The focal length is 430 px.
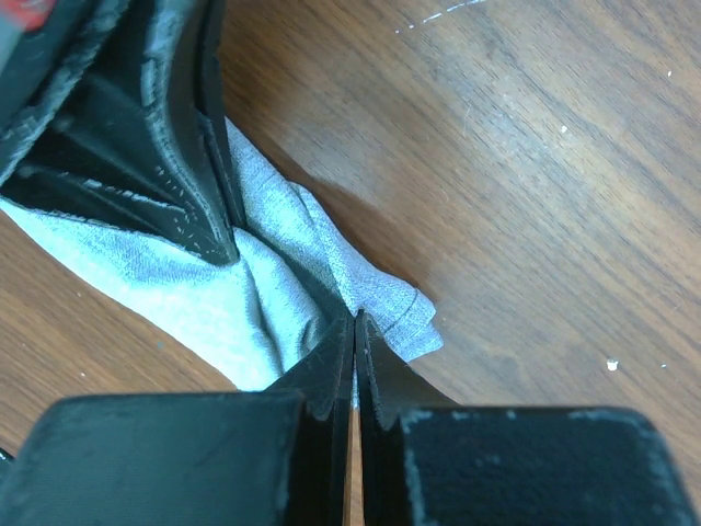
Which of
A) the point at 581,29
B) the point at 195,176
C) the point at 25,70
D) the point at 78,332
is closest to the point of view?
the point at 25,70

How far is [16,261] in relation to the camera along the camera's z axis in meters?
0.212

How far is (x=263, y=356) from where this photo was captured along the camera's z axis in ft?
0.572

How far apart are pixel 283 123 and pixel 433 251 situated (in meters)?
0.081

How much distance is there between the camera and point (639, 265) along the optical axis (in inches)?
6.81

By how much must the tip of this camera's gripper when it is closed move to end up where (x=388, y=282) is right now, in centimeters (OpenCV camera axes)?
(1.2, -1.3, 1.2)

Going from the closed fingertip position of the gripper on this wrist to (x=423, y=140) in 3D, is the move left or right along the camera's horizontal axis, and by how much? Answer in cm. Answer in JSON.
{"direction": "right", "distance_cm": 2.6}

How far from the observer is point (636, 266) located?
17.3 cm

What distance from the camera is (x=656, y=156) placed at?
15.9 centimetres

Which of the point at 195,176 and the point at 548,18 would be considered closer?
the point at 195,176

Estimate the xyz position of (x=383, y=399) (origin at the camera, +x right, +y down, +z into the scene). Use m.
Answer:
(0.004, 0.023, 0.076)

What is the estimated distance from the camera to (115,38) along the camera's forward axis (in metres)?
0.082

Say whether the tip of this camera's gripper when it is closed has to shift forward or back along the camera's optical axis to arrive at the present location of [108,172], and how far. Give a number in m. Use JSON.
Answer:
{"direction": "back", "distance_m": 0.023}

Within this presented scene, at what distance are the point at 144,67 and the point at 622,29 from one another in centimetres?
15.3

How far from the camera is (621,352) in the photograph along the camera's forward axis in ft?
0.612

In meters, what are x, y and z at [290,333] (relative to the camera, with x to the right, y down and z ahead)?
(-0.026, 0.025, 0.167)

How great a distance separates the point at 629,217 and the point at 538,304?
0.160 ft

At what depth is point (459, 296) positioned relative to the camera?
18.8 cm

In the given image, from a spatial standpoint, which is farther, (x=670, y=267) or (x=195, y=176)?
(x=670, y=267)

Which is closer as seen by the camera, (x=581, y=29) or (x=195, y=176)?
(x=195, y=176)

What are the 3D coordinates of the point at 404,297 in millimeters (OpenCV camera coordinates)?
(17, 10, 160)

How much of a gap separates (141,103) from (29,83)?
0.075ft

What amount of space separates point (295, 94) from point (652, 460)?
167 millimetres

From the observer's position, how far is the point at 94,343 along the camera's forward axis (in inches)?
8.76

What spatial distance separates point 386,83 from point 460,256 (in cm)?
7.5

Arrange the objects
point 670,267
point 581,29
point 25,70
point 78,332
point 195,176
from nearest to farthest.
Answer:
point 25,70, point 195,176, point 581,29, point 670,267, point 78,332

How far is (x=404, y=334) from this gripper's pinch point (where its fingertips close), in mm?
23
